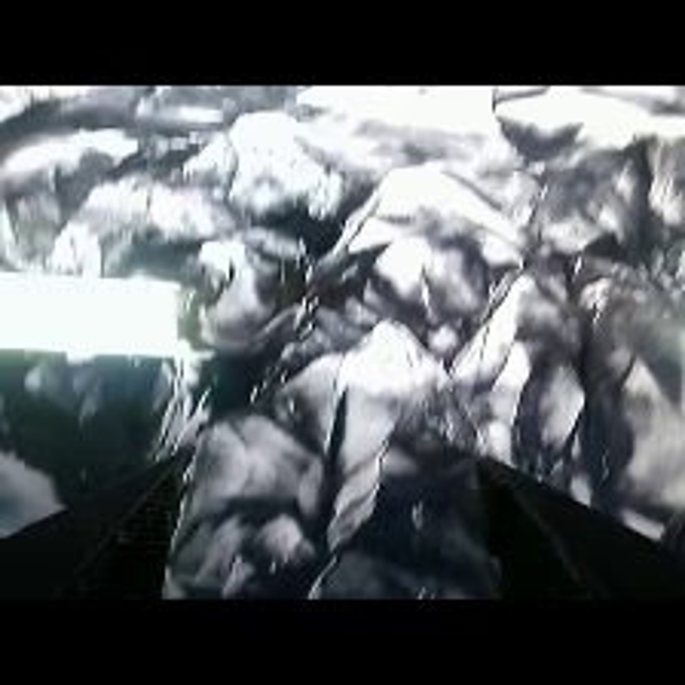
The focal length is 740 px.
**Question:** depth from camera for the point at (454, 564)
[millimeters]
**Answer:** 341

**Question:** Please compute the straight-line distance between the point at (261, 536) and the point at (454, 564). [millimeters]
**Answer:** 90

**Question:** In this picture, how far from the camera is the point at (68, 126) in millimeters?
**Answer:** 285

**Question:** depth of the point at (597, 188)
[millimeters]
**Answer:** 306

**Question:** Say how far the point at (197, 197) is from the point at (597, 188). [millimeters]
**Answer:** 165

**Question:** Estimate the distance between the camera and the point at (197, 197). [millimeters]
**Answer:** 295

